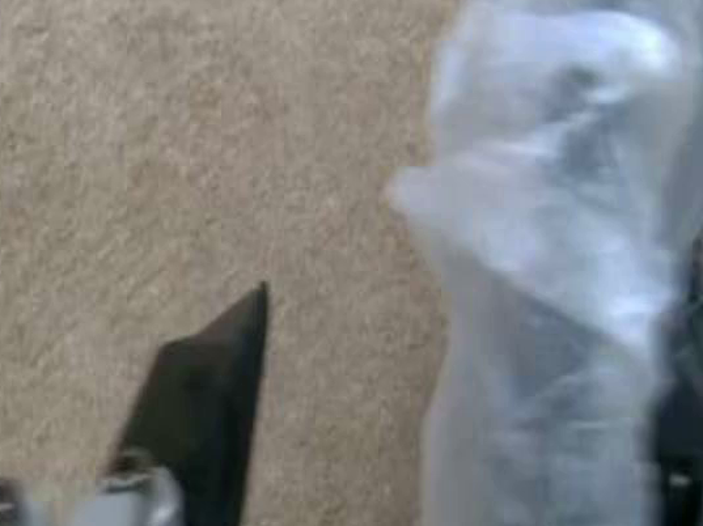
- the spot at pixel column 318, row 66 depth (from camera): 360 millimeters
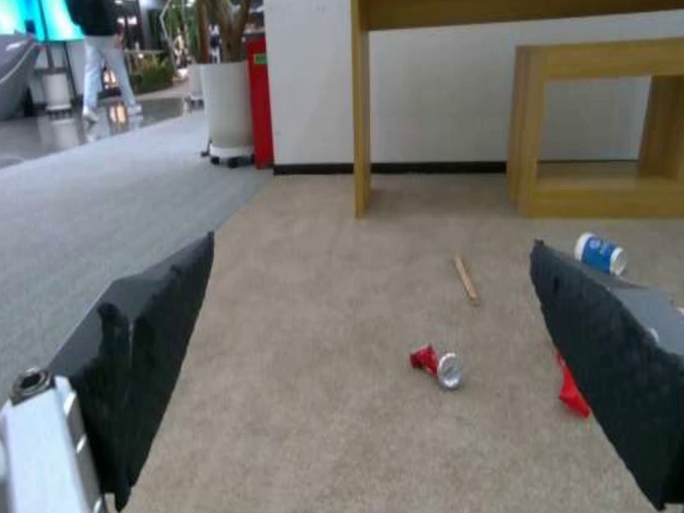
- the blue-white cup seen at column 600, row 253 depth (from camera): 1196 millimeters
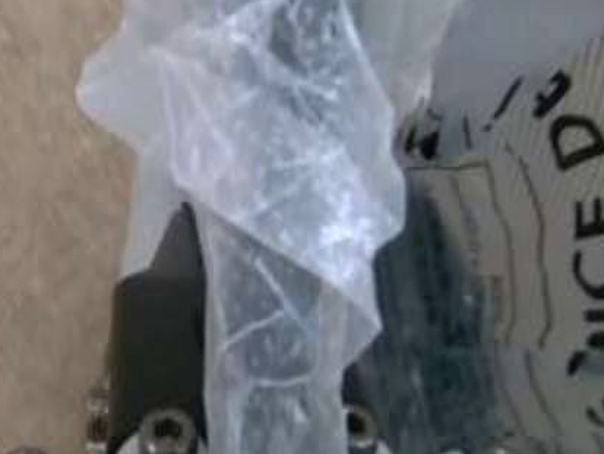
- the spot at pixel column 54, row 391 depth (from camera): 319 millimeters
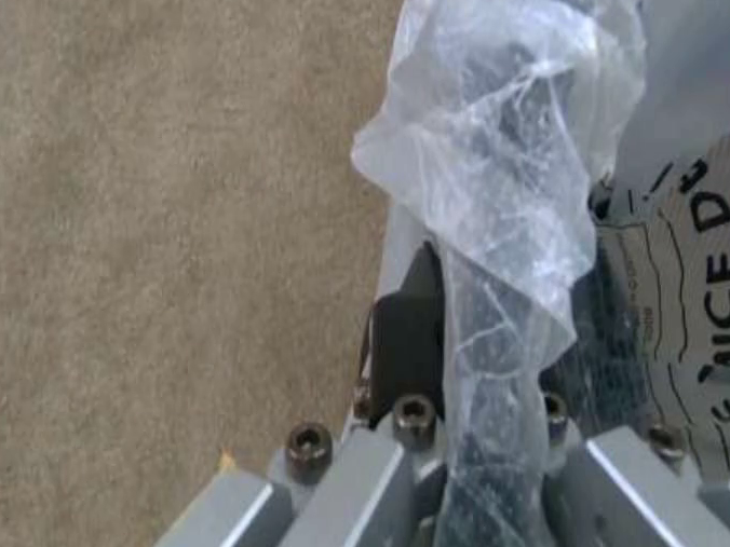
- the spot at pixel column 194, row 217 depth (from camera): 419 millimeters
